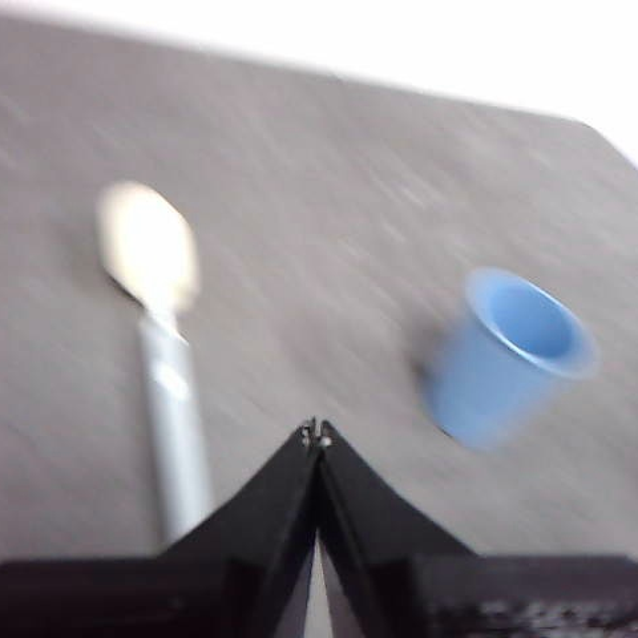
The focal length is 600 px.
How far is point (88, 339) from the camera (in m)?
0.409
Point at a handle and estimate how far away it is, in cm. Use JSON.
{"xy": [186, 499], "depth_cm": 33.8}
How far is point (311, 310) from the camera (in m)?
0.508
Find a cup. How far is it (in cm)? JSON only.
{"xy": [493, 372], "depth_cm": 38.0}
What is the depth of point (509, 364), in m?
0.370
